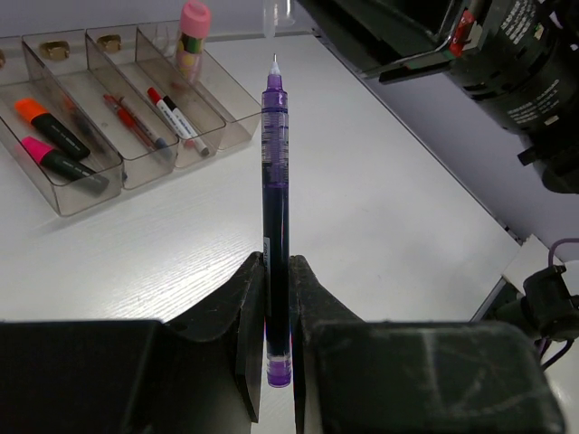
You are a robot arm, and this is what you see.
Q: What's the camera's distance to the surface at (85, 134)?
(A) 11.5 in
(B) 17.5 in
(C) 40.7 in
(D) 26.7 in
A: (B) 17.5 in
Q: Is the separation between the surface at (71, 301) and the camera under 10 in?
(A) No
(B) Yes
A: (A) No
Q: how far is it the surface at (193, 216) to the surface at (438, 144)
(A) 24.7 in
(B) 11.8 in
A: (A) 24.7 in
Q: Please determine how far apart the surface at (85, 134) and the surface at (71, 301) are.
(A) 4.9 in
(B) 14.4 in
(C) 8.4 in
(D) 24.5 in
A: (C) 8.4 in
